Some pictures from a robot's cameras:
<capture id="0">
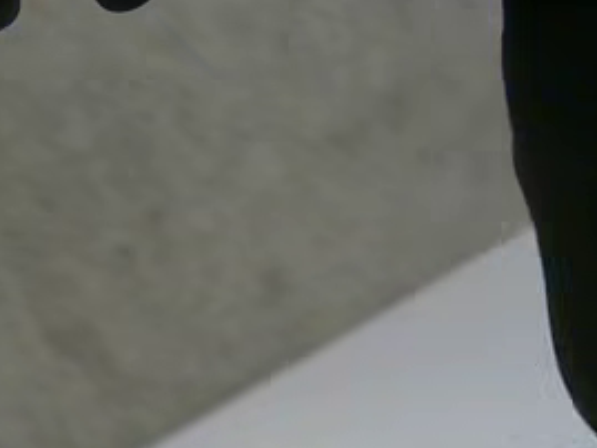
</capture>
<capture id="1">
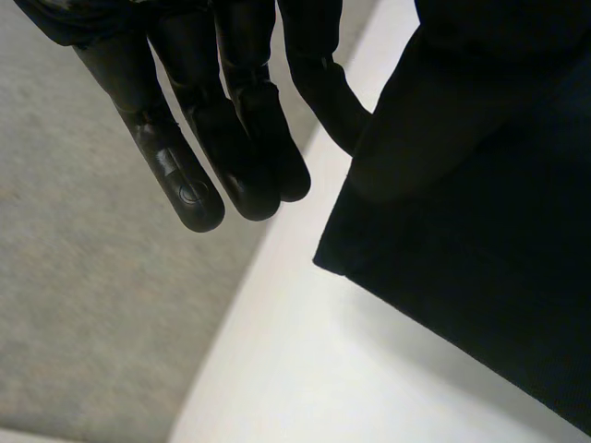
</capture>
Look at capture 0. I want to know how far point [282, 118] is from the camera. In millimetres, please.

776 mm

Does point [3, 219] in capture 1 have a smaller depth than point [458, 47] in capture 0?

Yes

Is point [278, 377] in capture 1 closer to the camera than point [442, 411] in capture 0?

Yes

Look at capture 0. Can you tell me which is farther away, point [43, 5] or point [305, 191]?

Point [305, 191]

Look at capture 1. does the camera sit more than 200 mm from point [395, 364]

Yes

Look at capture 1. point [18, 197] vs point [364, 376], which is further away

Point [18, 197]

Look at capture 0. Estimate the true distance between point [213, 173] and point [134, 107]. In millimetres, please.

87 mm

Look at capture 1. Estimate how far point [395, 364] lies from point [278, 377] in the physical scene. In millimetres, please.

183 mm

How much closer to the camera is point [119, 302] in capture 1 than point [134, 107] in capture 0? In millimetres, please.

108 mm

